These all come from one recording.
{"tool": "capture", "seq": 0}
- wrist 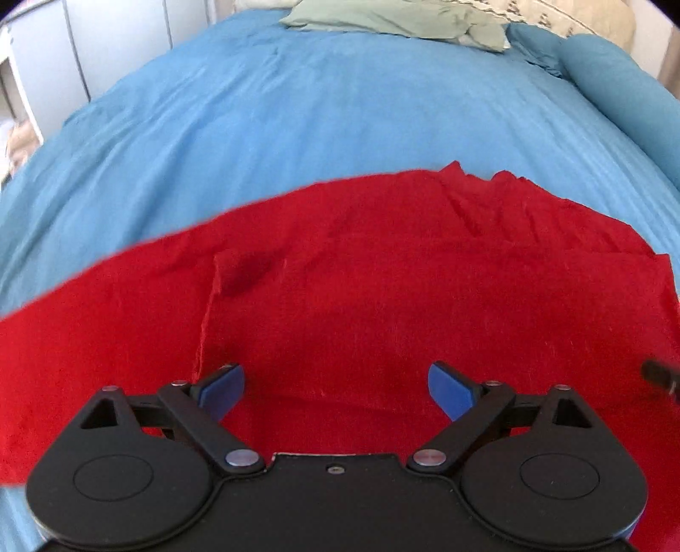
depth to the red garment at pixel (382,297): 6.9 inches
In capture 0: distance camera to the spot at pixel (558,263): 7.8 inches
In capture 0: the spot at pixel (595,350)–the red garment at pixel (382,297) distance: 6.0 inches
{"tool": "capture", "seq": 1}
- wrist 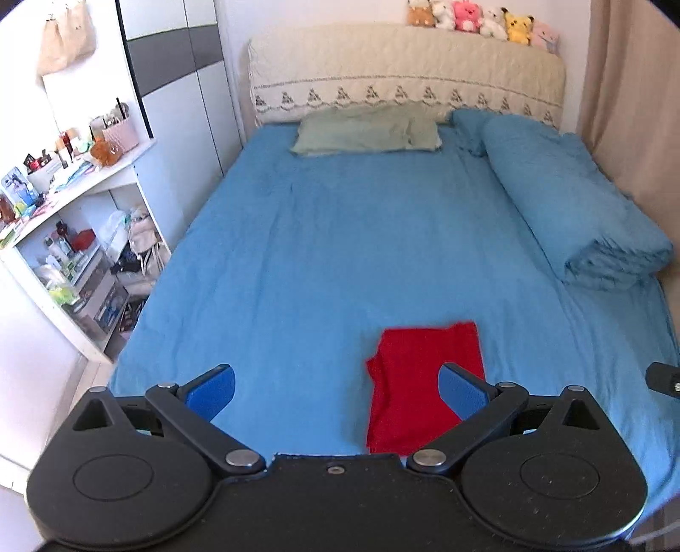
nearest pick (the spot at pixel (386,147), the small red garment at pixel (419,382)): the small red garment at pixel (419,382)
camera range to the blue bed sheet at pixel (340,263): 32.1 inches
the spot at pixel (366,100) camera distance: 57.1 inches
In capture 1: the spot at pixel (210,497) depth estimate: 1.9 inches
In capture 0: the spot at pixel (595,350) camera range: 6.3 inches
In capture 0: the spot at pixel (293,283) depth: 7.0 inches
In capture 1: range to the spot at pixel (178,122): 43.2 inches
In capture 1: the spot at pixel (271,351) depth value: 25.4 inches
